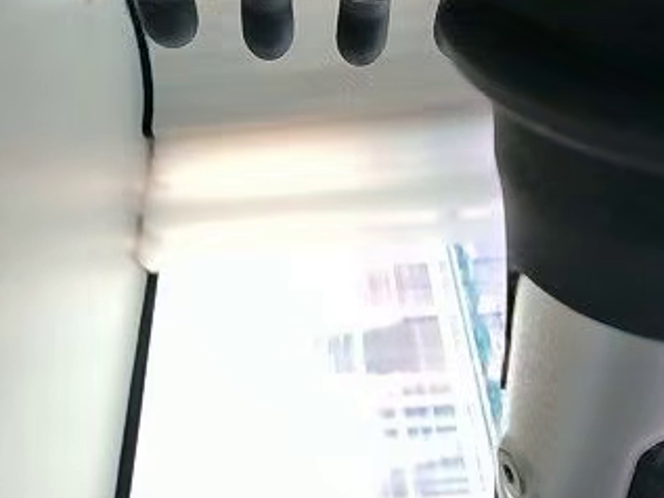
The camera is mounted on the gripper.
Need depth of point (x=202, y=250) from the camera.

Point (x=202, y=250) sits 2.39 metres from the camera.

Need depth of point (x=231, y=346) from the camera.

Point (x=231, y=346) sits 2.32 metres from the camera.

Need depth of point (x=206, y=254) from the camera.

Point (x=206, y=254) sits 2.41 metres from the camera.

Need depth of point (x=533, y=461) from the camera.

Point (x=533, y=461) sits 0.07 metres from the camera.

